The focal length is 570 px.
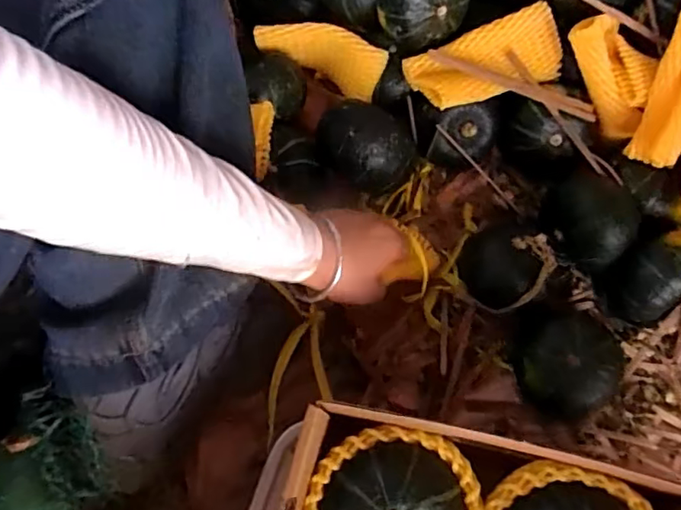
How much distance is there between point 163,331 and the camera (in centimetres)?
39.8

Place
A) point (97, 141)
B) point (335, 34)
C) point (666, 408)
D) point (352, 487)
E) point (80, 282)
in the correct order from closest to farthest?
point (97, 141) → point (352, 487) → point (80, 282) → point (666, 408) → point (335, 34)

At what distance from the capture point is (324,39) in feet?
1.860

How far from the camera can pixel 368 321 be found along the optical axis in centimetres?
55.4

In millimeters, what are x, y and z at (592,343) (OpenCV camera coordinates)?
(214, 75, 477)

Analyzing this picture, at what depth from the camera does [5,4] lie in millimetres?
288

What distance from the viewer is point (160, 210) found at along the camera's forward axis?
0.316 meters

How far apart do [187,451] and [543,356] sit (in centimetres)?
32.4

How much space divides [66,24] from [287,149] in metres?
0.261

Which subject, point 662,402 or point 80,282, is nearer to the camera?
point 80,282

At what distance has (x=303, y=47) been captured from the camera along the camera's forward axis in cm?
58.5

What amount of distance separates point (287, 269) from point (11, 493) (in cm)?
23.5

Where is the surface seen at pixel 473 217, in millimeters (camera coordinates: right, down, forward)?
(136, -38, 580)

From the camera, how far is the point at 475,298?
521 millimetres

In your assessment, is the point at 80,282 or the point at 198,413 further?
the point at 198,413

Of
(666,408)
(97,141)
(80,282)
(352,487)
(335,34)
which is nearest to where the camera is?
(97,141)

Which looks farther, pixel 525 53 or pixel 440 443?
pixel 525 53

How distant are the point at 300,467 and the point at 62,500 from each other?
0.181 metres

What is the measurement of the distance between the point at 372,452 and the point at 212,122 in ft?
0.842

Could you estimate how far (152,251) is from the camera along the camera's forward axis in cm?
33.0

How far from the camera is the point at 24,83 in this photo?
0.819 ft

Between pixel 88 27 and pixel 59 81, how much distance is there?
5.8 cm

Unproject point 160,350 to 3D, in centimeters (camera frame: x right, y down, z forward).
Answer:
(-12.8, 6.8, 40.3)
